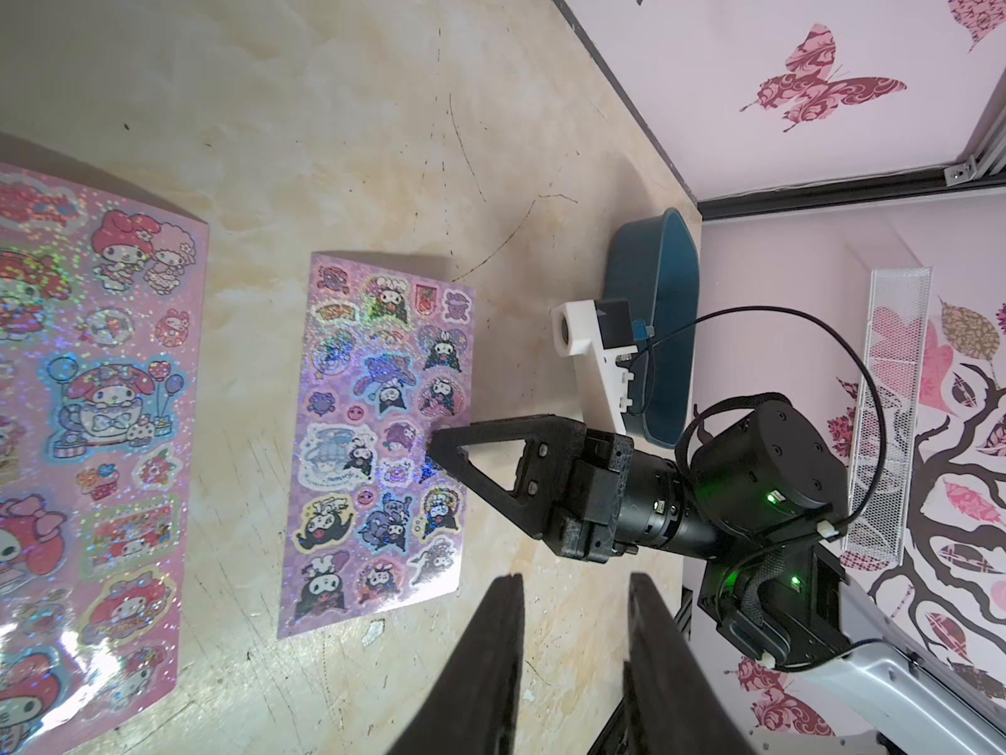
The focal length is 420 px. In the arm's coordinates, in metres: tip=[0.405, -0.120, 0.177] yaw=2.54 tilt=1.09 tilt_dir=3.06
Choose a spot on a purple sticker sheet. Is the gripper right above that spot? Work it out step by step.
Purple sticker sheet: pixel (384, 381)
Where the gripper would land: (243, 490)
Error right in the picture ~ 0.066 m
Error up in the picture ~ 0.039 m
Picture right, in the arm's axes = (cos(yaw), sin(yaw)) = (cos(2.54), sin(2.54)) = (-0.824, 0.566)
Picture up, in the arm's axes = (-sin(yaw), cos(yaw)) = (-0.566, -0.824)
Move = error right * picture right + error up * picture up = 0.066 * (-0.824, 0.566) + 0.039 * (-0.566, -0.824) = (-0.076, 0.005) m
Target = tip + move = (0.405, -0.120) + (-0.076, 0.005) = (0.329, -0.115) m
Distance to move = sqrt((-0.076)**2 + 0.005**2) = 0.076 m
Lined up (within 0.02 m)? 0.076 >= 0.02, so no
